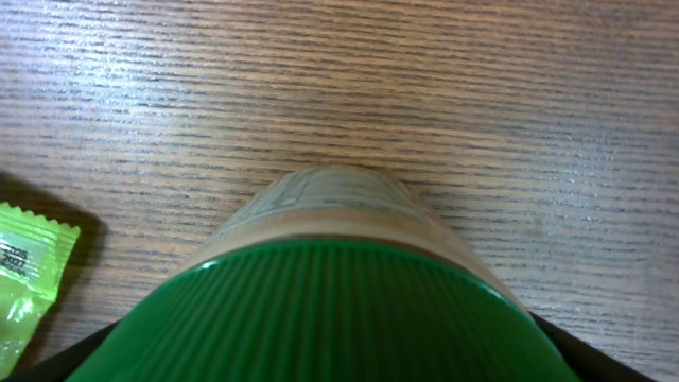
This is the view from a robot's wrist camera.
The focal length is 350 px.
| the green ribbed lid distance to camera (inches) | 2.0 |
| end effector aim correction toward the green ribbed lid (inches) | 0.2 left, 1.4 up |
